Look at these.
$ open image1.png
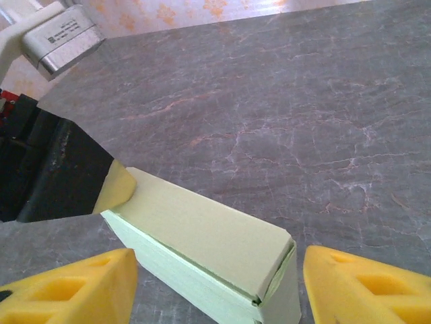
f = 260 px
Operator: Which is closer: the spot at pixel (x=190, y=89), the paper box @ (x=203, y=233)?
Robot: the paper box @ (x=203, y=233)
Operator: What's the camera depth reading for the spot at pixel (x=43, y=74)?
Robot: 15.7cm
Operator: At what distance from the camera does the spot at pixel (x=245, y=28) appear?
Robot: 52.8cm
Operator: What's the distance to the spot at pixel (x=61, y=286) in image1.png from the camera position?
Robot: 7.2cm
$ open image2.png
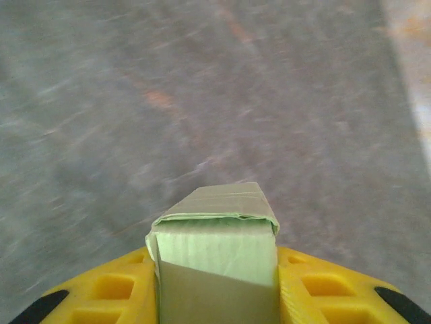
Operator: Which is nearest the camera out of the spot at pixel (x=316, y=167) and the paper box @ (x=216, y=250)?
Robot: the paper box @ (x=216, y=250)
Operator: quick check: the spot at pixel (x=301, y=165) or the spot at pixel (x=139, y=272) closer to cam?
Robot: the spot at pixel (x=139, y=272)
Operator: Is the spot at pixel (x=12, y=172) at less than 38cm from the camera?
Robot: yes
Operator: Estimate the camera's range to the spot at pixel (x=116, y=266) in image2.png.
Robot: 7.6cm
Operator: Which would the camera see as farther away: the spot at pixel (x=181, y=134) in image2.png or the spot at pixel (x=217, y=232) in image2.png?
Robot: the spot at pixel (x=181, y=134) in image2.png
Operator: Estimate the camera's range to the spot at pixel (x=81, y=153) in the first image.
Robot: 14.9cm
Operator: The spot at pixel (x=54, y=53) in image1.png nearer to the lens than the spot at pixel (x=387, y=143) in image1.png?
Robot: yes
